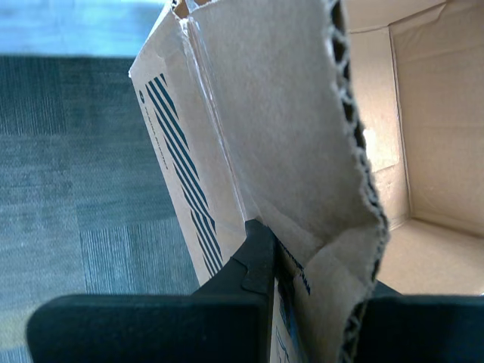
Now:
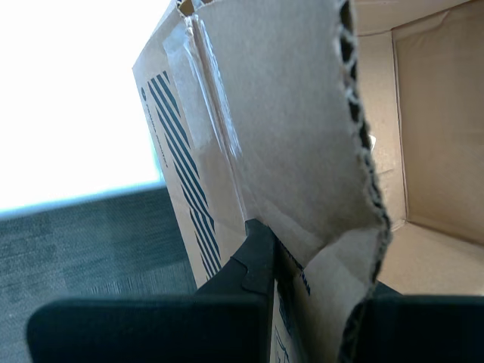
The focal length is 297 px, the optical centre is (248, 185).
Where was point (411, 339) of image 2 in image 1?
on the gripper
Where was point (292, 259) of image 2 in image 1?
on the gripper
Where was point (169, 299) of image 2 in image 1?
on the gripper
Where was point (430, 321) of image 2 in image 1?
on the gripper
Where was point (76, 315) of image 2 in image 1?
on the gripper
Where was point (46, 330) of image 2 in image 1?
on the gripper
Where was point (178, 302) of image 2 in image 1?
on the gripper
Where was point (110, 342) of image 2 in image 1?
on the gripper
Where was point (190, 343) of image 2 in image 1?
on the gripper
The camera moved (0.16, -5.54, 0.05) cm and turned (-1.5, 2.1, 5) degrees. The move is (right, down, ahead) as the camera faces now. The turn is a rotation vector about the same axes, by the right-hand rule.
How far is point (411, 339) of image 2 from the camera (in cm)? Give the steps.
In image 1: it moves with the camera, so can't triangulate
Depth ≈ 3.5 cm
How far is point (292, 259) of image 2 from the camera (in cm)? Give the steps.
In image 1: it moves with the camera, so can't triangulate
Depth ≈ 8.1 cm
